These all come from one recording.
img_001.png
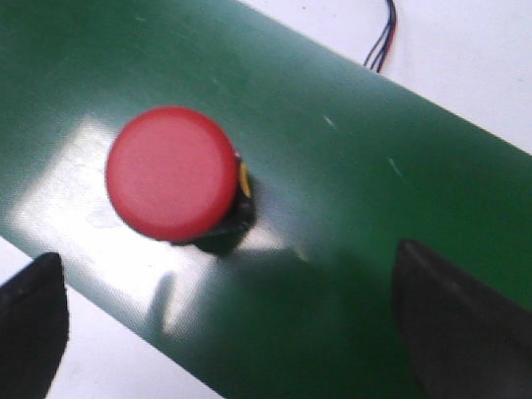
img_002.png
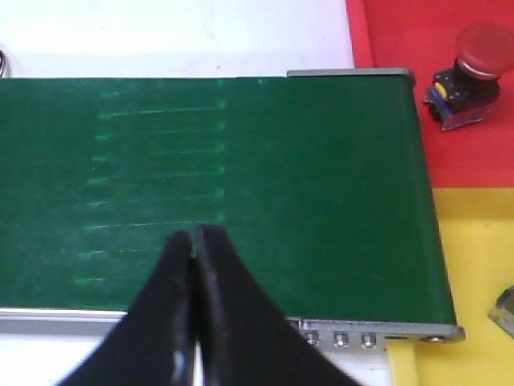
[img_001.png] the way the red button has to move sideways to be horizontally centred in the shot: right.
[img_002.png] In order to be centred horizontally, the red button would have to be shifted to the left.
